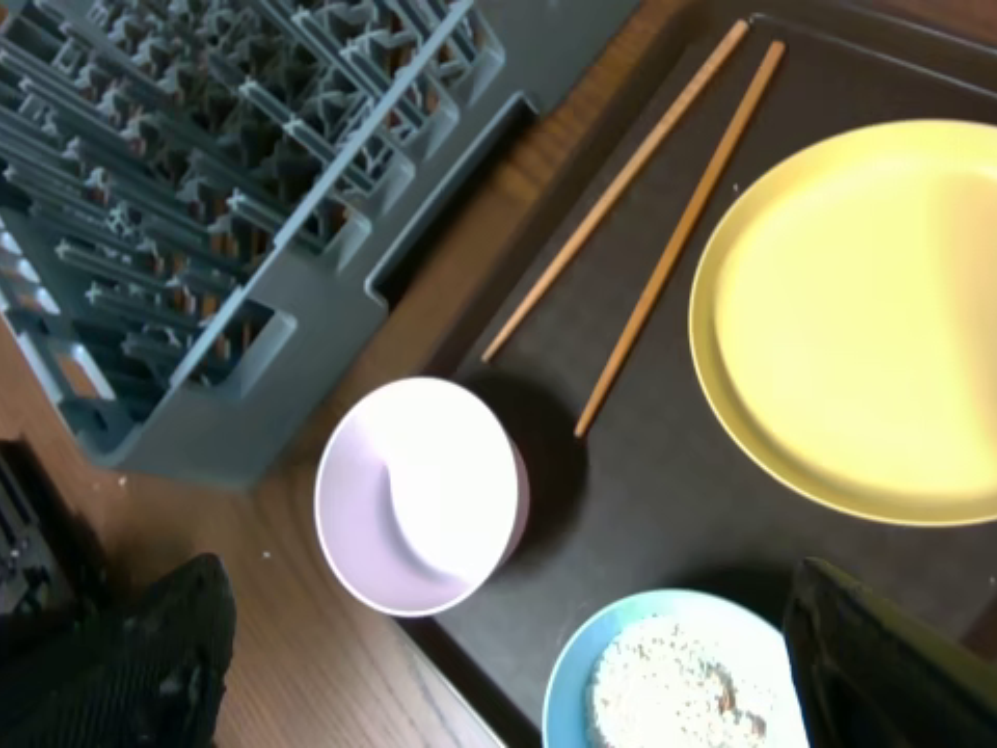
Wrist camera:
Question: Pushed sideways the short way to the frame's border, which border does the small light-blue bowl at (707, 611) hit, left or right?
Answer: right

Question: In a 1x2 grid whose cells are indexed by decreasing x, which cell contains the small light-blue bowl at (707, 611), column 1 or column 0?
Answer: column 0

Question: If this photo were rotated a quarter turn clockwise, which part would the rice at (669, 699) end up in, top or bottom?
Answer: bottom

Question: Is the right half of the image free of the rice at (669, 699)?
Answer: no

